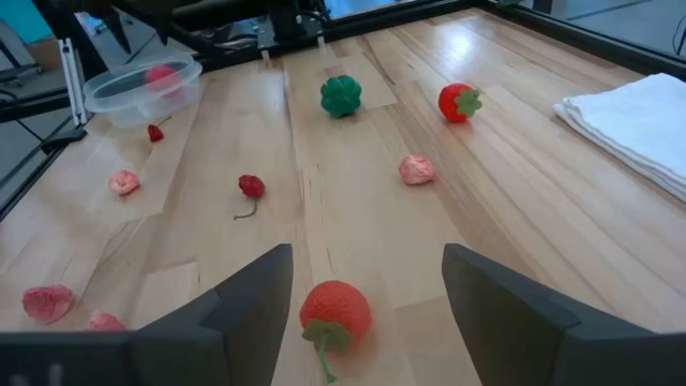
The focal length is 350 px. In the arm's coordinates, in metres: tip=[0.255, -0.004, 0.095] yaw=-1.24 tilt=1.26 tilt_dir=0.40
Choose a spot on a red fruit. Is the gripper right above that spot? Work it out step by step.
Red fruit: pixel (334, 311)
Going straight down, the gripper lands: below the picture
Gap right in the picture ≈ -0.030 m
Gap up in the picture ≈ 0.033 m
Picture right, in the arm's axes = (cos(yaw), sin(yaw)) = (cos(-1.24), sin(-1.24)) = (0.325, -0.946)
Picture up, in the arm's axes = (-sin(yaw), cos(yaw)) = (0.946, 0.325)
Move = gap right * picture right + gap up * picture up = -0.030 * (0.325, -0.946) + 0.033 * (0.946, 0.325) = (0.021, 0.039) m
Goal = tip + move = (0.255, -0.004) + (0.021, 0.039) = (0.276, 0.035) m
Length of the move = sqrt(0.021^2 + 0.039^2) = 0.044 m
Lined up (within 0.02 m)? 0.044 >= 0.02, so no
